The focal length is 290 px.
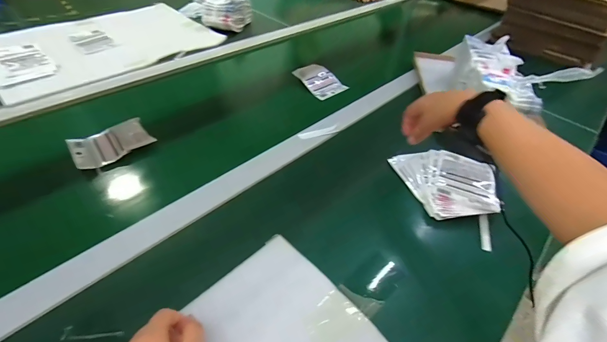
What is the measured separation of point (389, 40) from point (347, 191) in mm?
1196

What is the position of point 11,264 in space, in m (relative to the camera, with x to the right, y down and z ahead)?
(-0.399, 0.128, 0.402)

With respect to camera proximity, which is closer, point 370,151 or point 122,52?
point 370,151

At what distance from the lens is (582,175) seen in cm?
27.9

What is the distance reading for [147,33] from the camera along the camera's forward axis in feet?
2.89

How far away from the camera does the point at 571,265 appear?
0.832ft

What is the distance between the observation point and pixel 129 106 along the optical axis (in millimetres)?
654

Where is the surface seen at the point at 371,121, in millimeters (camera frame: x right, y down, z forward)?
(152, -109, 643)

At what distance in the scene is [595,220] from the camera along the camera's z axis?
276 mm

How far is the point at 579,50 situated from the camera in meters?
0.88

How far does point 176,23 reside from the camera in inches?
36.93

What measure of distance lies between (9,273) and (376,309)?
1.606 feet

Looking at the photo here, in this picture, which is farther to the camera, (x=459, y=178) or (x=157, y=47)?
(x=157, y=47)

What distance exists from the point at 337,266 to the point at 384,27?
1337mm

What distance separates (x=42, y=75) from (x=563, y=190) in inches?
39.23

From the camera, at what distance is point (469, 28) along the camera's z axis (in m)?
1.45

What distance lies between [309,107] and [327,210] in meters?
0.26

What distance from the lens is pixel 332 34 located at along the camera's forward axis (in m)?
1.54

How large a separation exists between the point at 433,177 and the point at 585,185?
0.811 ft

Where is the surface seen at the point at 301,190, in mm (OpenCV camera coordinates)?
(-5, 51, 723)

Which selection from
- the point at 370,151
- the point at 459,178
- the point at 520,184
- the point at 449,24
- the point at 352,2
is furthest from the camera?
the point at 449,24

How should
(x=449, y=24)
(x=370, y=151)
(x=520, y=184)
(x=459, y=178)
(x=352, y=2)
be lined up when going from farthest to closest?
1. (x=449, y=24)
2. (x=352, y=2)
3. (x=370, y=151)
4. (x=459, y=178)
5. (x=520, y=184)
